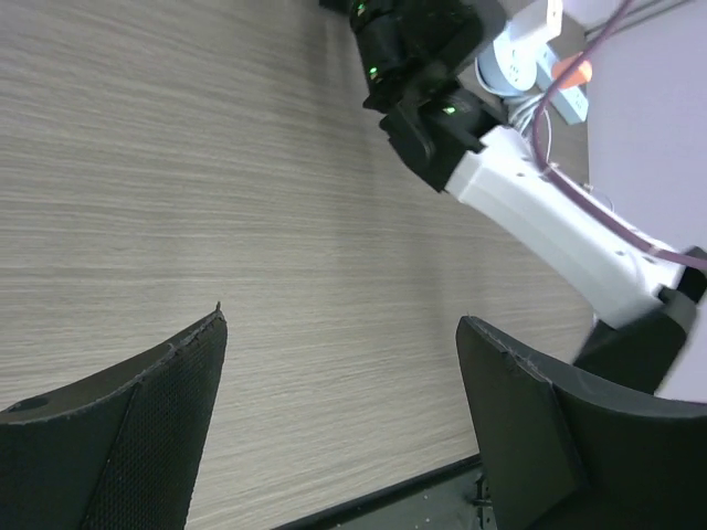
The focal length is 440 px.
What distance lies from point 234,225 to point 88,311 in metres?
0.13

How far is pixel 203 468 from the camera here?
354 millimetres

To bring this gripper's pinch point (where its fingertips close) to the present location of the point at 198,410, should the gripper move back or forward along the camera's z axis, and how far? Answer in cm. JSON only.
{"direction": "back", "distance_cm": 2.8}

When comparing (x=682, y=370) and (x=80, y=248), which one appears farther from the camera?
(x=682, y=370)

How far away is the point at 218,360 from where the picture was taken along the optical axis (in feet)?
0.47

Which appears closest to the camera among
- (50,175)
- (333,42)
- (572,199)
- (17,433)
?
(17,433)

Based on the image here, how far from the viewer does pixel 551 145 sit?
71.1 cm

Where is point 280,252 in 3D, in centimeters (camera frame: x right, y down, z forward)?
(-6.9, -1.4, 40.4)

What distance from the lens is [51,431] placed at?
6.0 cm

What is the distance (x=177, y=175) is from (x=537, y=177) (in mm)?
286

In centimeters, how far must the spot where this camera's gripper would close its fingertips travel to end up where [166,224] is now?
25.0

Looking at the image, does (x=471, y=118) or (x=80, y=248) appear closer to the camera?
(x=80, y=248)

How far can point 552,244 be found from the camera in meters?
0.34

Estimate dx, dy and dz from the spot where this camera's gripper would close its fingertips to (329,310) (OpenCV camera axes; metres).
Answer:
(-0.021, 0.025, 0.285)

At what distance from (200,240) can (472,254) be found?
0.35 metres

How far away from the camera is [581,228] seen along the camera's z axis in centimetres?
32.4

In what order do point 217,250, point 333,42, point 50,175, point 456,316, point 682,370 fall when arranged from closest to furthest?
point 50,175, point 217,250, point 333,42, point 456,316, point 682,370

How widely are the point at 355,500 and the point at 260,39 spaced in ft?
1.52

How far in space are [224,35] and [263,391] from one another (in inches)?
12.51

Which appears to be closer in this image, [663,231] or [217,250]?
[217,250]

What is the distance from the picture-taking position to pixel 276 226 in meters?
0.40

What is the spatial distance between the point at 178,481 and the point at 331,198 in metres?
0.36

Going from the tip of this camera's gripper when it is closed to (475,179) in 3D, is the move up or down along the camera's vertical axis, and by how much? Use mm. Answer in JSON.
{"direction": "up", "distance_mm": 89}

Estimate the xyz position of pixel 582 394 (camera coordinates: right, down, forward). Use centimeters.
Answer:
(4.2, 2.3, 7.9)

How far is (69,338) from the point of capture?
0.30 m

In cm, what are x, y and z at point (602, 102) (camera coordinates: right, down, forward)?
(48.0, -32.0, 83.1)

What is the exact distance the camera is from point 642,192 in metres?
0.77
